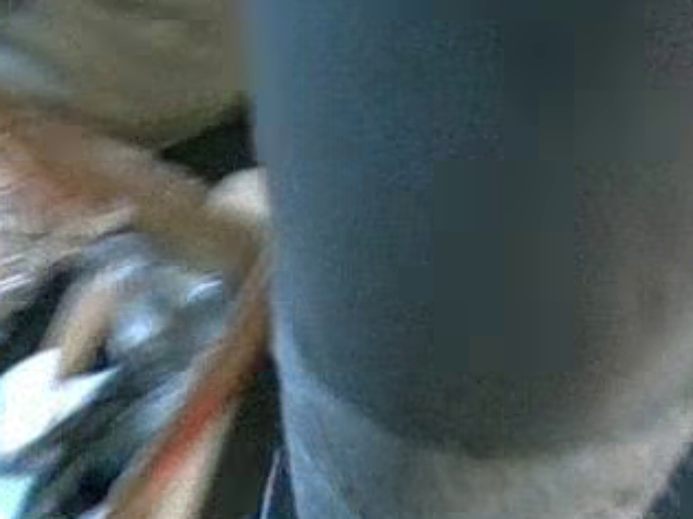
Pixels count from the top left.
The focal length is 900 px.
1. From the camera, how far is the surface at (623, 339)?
Approximately 5.0 cm.
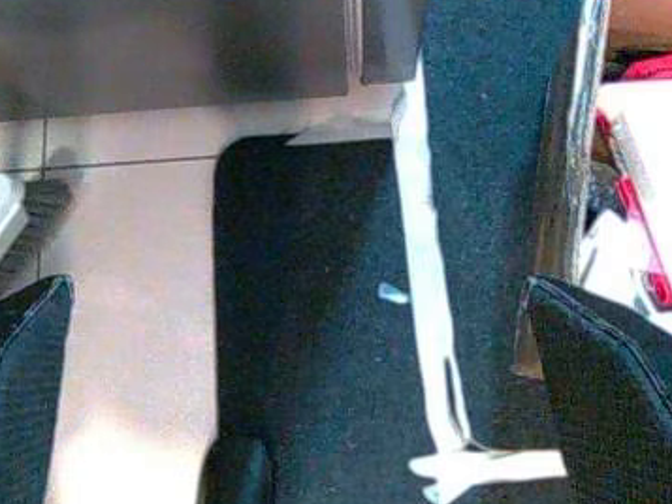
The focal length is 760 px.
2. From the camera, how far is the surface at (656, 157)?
Approximately 59.2 cm.
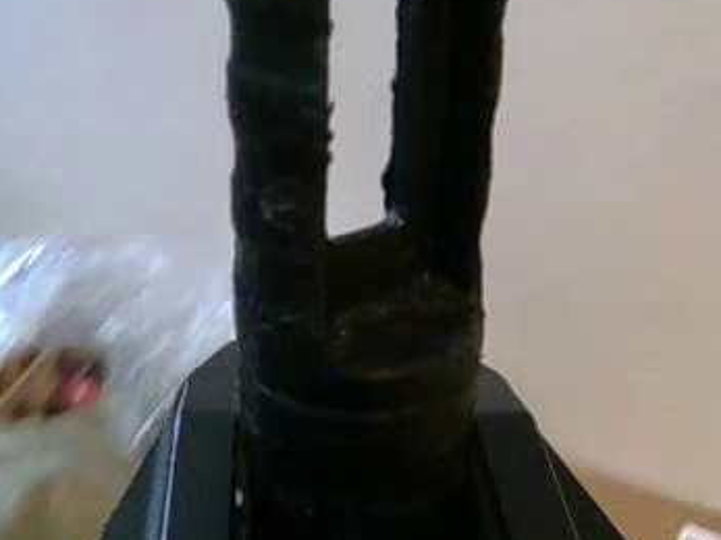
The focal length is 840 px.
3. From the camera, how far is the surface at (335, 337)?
Approximately 6.7 cm.
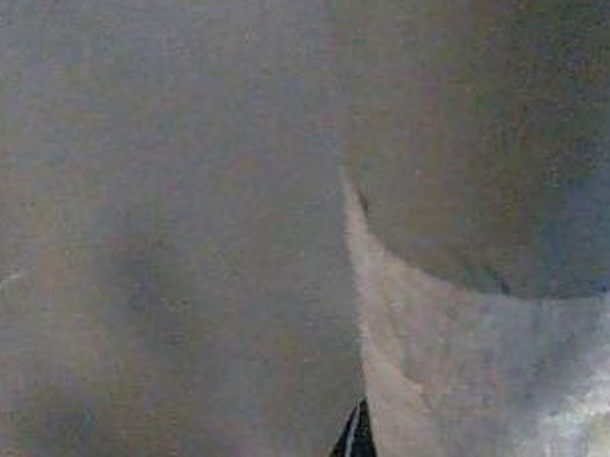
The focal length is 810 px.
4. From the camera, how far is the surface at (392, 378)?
Approximately 5.8 cm.
